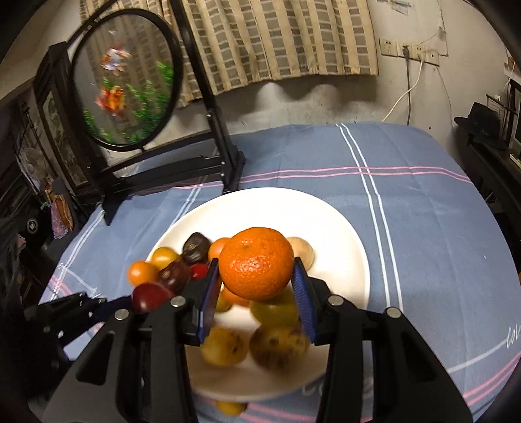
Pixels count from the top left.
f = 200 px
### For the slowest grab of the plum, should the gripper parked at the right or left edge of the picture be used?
right

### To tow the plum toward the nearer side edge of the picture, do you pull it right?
no

